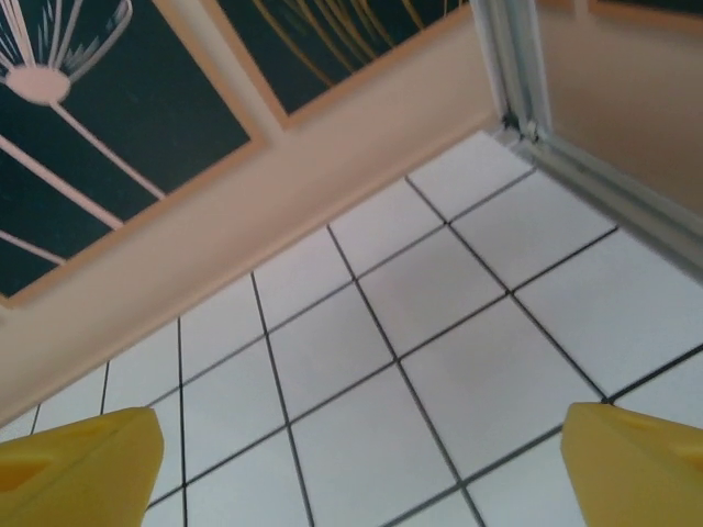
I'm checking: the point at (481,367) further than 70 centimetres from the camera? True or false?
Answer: false
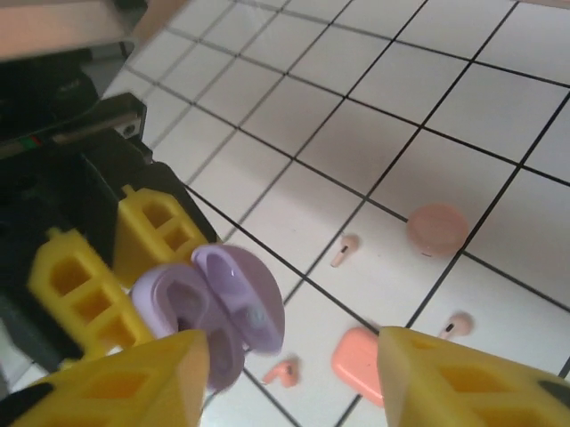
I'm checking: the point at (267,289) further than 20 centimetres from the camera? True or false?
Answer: false
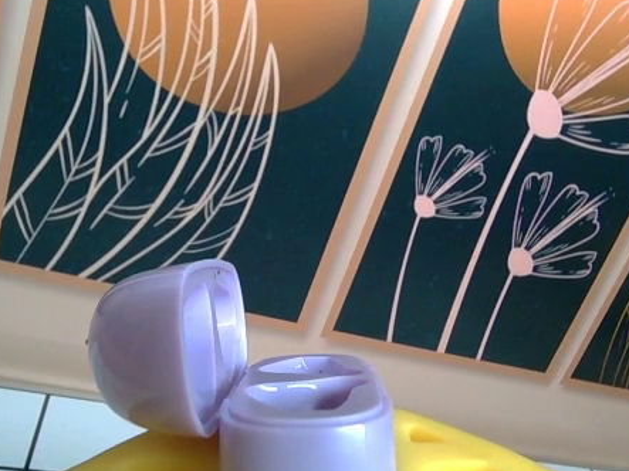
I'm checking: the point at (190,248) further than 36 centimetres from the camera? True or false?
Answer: true
